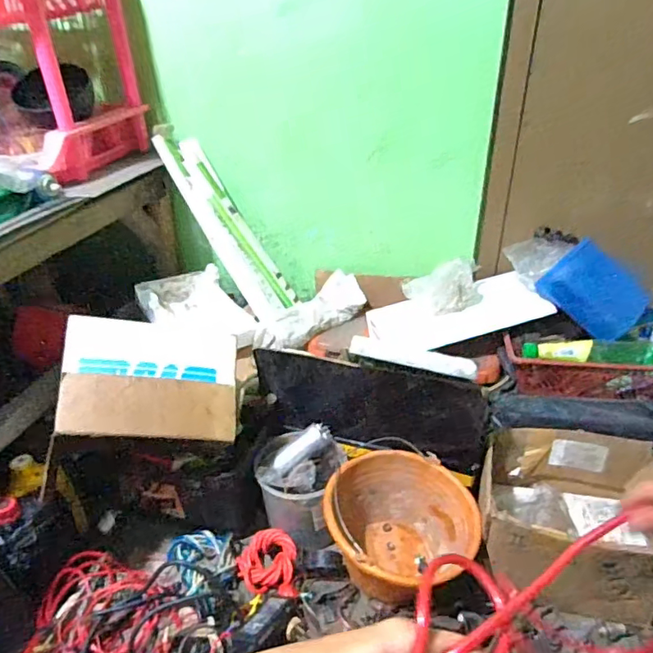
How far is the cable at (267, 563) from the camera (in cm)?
93.7
